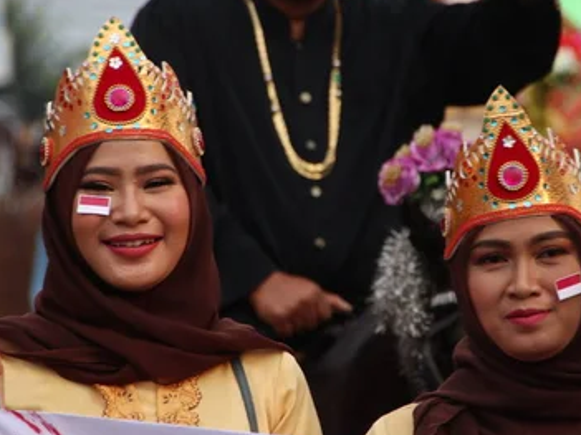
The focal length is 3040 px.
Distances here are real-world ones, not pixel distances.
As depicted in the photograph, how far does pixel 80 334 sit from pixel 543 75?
289cm

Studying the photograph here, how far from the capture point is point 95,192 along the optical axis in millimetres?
7111

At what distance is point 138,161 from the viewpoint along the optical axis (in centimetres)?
711

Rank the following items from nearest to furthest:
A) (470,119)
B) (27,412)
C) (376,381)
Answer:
(27,412), (376,381), (470,119)

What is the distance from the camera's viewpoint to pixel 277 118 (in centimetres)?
941

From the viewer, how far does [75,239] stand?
7.09m

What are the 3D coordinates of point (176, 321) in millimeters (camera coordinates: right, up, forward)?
(-264, -241, 7024)

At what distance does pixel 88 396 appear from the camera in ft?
23.0

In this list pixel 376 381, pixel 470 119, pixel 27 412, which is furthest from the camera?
pixel 470 119

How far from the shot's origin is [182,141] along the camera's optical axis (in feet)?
23.8

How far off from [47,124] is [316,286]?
1844mm

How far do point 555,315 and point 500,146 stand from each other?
0.46 metres

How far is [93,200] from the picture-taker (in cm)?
704

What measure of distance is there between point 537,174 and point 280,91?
8.76 feet

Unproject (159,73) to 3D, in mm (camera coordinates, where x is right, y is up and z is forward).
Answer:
(-315, 347, 7311)

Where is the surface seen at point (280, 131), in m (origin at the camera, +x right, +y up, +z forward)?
(-0.03, 0.27, 9.38)

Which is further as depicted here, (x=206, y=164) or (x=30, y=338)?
(x=206, y=164)

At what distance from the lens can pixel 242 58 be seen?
9479 millimetres

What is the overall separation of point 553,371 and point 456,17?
2895 millimetres

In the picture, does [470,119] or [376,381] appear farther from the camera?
[470,119]

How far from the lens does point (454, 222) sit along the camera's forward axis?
7.07 meters

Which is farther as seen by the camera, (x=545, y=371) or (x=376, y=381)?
(x=376, y=381)

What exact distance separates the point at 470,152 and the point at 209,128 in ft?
7.81
